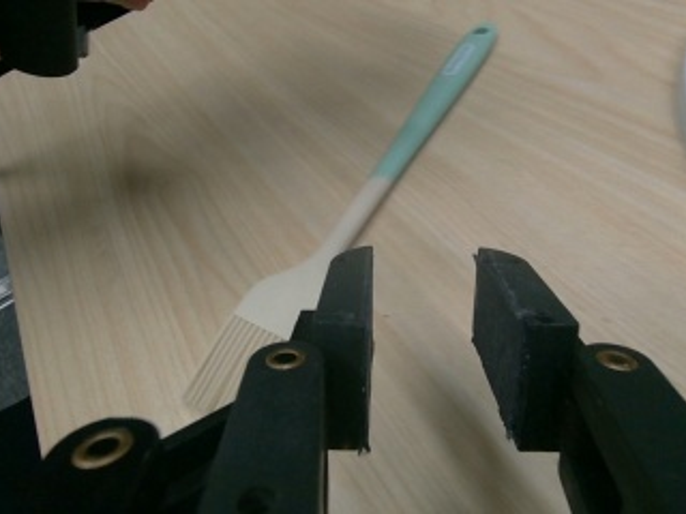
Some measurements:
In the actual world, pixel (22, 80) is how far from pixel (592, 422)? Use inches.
Approximately 15 inches.

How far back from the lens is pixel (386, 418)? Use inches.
5 inches or so.

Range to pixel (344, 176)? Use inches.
Close to 7 inches.

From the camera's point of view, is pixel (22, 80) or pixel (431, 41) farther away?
The more distant is pixel (22, 80).

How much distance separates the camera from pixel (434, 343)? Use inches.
Maybe 5 inches.

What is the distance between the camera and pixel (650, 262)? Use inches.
Roughly 5 inches from the viewpoint.

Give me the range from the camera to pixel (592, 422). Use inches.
Its depth is about 2 inches.

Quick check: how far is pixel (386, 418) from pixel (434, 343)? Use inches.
Estimated: 1 inch.

